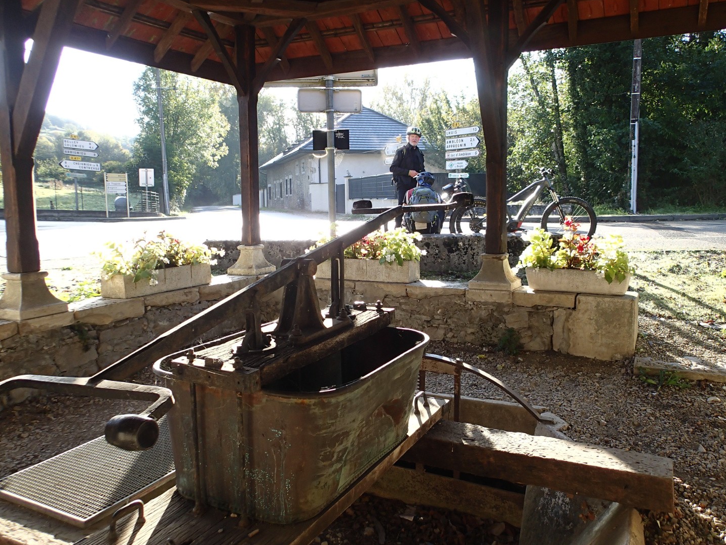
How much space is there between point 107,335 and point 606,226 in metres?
12.6

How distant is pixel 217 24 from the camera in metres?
6.26

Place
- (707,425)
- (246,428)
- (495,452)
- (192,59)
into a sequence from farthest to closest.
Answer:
(192,59), (707,425), (495,452), (246,428)

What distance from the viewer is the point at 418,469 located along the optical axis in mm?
2897

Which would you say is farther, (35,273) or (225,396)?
(35,273)

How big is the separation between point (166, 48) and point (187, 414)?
5.32 meters

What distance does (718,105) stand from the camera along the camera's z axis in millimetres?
18547

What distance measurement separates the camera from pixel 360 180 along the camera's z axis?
2574 centimetres

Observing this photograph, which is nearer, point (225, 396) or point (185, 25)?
point (225, 396)

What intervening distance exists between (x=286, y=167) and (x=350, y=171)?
407 inches

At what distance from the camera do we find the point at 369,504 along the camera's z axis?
10.2 feet

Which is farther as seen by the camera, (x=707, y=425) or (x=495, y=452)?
(x=707, y=425)

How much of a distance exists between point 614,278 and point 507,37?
7.93 ft

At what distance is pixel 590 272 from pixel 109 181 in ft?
78.2

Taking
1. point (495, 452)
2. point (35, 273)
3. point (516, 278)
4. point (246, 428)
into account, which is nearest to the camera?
point (246, 428)

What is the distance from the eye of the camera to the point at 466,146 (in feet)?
31.8

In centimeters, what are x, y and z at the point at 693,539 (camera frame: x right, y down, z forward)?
(130, 105, 209)

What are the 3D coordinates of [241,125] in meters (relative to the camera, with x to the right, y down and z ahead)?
(-1.47, -1.78, 6.24)

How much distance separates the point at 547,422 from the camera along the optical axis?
11.1 feet

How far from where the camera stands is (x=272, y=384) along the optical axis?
7.17 feet

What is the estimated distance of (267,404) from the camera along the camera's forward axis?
5.29 feet

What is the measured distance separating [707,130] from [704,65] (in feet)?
7.98

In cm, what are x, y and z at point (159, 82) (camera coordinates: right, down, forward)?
(-1037, -967, 2612)
